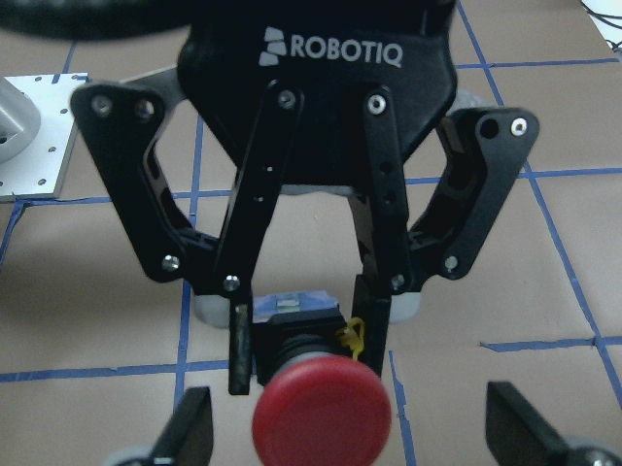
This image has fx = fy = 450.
The camera is separated from pixel x=167, y=336 by 21 inches.
Depth comparison of pixel x=463, y=180 and pixel x=134, y=376: the farther is pixel x=134, y=376.
Between pixel x=463, y=180 and pixel x=134, y=376, the distance is 18 inches.
In this photo, of pixel x=294, y=30 and pixel x=389, y=220, the more distant one is pixel x=389, y=220.
Measured from the camera, pixel x=389, y=131 is 6 inches away.
Along the camera's viewing axis, pixel x=255, y=84 is 5 inches out.
